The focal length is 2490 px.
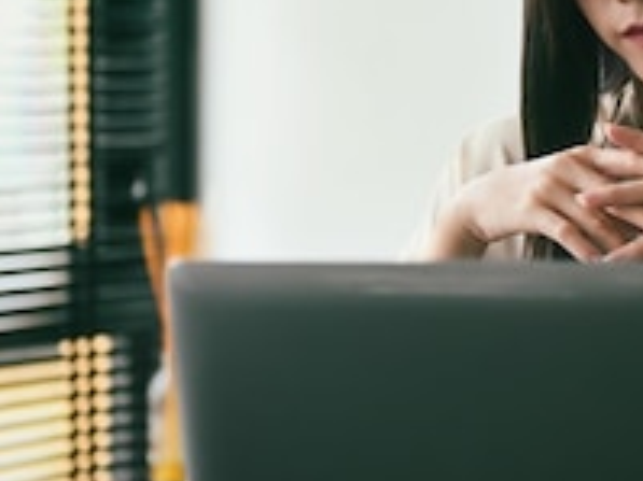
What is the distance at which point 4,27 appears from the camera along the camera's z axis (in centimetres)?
407

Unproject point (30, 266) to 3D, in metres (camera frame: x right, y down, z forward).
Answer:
(-0.48, 0.04, 4.15)

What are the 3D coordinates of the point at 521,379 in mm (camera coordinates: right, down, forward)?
(121, 84, 1508)

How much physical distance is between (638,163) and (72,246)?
2.12 m

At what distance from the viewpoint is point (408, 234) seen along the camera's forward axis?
4.06 metres

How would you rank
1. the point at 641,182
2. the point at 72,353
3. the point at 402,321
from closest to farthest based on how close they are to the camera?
the point at 402,321, the point at 641,182, the point at 72,353

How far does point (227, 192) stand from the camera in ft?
14.2

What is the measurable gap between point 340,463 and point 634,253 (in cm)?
68

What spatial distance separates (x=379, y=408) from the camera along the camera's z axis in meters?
1.55

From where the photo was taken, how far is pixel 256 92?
14.0 feet

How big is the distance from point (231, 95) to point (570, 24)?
182 centimetres

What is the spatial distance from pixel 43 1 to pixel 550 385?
2764 millimetres

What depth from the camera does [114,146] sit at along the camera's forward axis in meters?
4.28

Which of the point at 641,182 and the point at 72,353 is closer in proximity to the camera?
the point at 641,182

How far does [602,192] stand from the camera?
224cm

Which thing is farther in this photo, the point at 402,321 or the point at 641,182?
the point at 641,182

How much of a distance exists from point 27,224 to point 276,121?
46 centimetres

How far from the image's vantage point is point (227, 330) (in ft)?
5.21

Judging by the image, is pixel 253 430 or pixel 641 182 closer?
pixel 253 430

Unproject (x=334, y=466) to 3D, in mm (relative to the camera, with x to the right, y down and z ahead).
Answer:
(8, 142, 1572)

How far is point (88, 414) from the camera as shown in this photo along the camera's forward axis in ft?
14.0

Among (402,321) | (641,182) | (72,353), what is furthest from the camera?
(72,353)

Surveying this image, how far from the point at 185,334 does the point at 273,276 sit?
7 centimetres
